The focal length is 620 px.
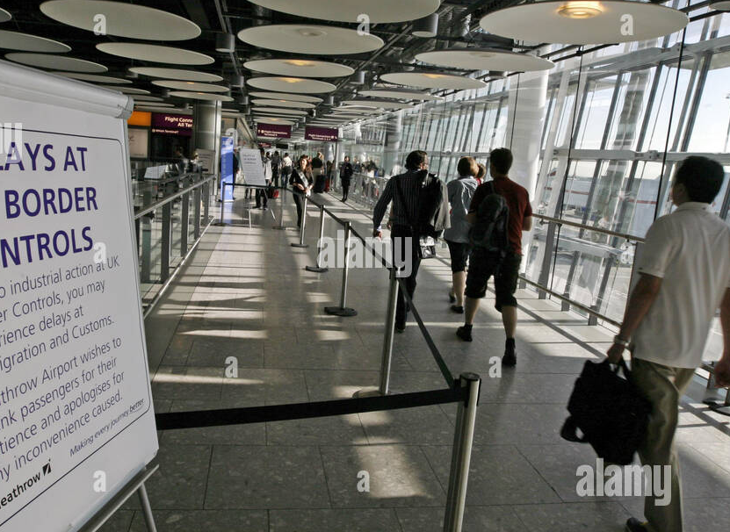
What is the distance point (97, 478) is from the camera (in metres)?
1.81

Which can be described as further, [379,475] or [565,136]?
[565,136]

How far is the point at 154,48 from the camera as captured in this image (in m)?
11.5

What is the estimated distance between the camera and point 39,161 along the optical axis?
5.31 ft

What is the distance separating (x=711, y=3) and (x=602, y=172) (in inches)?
380

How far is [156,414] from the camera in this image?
2215 millimetres

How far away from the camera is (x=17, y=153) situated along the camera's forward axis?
154 centimetres

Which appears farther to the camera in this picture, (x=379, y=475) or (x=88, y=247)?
(x=379, y=475)

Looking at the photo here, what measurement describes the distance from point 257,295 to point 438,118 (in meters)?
25.7

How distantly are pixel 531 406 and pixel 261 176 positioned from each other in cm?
1636

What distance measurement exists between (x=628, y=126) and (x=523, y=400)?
12102mm

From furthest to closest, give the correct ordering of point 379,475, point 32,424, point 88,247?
point 379,475, point 88,247, point 32,424

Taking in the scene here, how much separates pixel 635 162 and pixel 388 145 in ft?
95.9

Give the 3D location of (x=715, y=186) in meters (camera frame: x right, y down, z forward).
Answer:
(1.80, -0.40, 3.22)

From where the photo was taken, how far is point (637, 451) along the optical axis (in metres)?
3.37

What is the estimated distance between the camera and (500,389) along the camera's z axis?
562 cm

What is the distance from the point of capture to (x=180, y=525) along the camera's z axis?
3.22m

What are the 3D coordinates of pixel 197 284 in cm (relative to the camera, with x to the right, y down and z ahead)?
(-243, 28, 901)

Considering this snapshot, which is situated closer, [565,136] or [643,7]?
[643,7]

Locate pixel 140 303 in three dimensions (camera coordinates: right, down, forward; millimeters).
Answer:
(-739, 124, 2042)

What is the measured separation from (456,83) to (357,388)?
32.0 feet

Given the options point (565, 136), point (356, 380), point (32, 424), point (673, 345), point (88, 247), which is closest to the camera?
point (32, 424)

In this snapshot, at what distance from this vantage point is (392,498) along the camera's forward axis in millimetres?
3669
